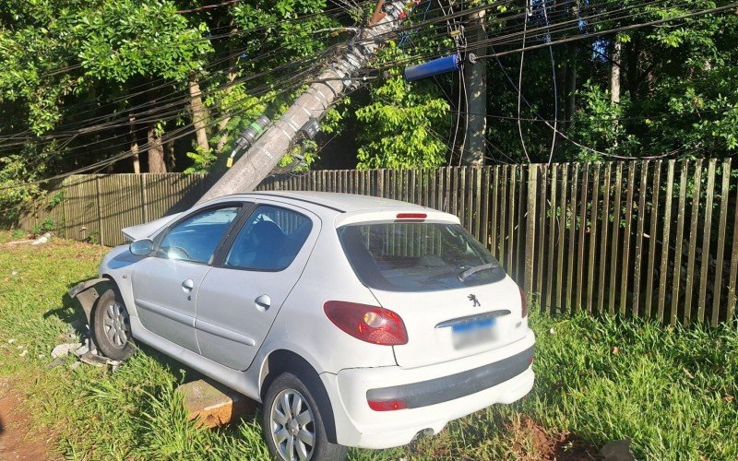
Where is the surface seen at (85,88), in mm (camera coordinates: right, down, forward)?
(-6407, -3198, 11805)

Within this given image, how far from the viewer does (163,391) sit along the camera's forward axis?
375cm

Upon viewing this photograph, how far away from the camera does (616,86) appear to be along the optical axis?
10758mm

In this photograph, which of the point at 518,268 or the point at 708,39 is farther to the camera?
the point at 708,39

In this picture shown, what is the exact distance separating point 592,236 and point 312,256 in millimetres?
3273

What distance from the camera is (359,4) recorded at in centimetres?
1050

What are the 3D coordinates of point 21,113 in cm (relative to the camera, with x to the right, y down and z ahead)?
(-986, -331, 1484)

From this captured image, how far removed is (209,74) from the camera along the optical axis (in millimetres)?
11570

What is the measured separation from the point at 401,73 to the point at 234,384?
308 inches

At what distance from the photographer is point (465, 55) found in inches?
340

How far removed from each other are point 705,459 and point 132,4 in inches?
397

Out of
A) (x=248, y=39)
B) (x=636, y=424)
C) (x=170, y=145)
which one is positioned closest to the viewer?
(x=636, y=424)

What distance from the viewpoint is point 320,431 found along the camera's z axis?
9.02 feet

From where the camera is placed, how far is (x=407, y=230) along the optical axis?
3363 millimetres

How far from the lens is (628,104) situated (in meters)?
8.01

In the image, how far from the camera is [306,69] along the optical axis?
26.3ft

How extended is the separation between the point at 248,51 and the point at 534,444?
32.0ft

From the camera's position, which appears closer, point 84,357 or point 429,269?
point 429,269

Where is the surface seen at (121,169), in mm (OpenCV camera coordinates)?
(-9249, -2291, 19516)

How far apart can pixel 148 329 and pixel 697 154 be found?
6846mm

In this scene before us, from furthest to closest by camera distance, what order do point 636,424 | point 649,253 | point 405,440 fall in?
point 649,253 > point 636,424 > point 405,440

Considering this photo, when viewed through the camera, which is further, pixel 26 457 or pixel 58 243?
pixel 58 243

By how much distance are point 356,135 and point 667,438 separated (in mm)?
9643
